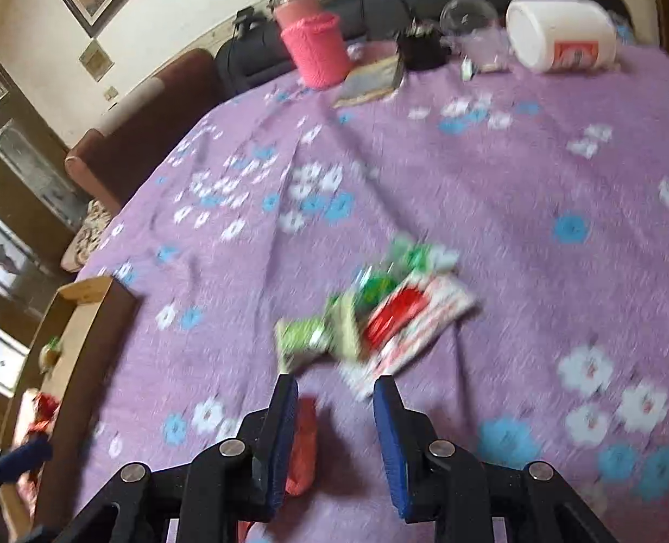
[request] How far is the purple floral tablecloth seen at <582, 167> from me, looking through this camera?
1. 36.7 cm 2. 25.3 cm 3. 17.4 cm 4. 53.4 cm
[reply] 3.
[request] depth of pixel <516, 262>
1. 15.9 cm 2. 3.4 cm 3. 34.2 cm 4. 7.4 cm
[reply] 1.
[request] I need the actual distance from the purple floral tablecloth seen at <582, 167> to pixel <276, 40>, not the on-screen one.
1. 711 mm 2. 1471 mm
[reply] 2.
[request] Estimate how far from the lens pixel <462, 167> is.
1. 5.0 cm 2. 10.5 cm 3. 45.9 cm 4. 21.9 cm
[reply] 4.
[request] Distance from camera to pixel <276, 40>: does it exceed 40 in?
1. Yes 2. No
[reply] 1.
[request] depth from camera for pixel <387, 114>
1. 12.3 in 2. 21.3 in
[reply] 1.
